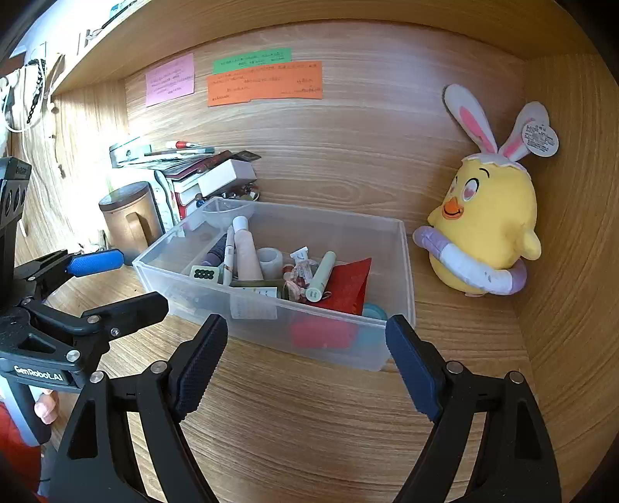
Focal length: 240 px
> Does the brown lidded mug at x=130, y=221 appear deeper in the image than the yellow bunny-eared chick plush at x=488, y=232?
Yes.
> Does the red packet at x=348, y=283 appear deeper in the image than the point at x=409, y=238?
No.
> Does the pale green tube at x=321, y=275 appear deeper in the image than the point at x=305, y=144?
No.
> Does the point at x=133, y=142 appear deeper in the image than the point at x=198, y=170?
Yes.
> Does the point at x=358, y=253 appear deeper in the image than the point at x=377, y=337?
Yes.
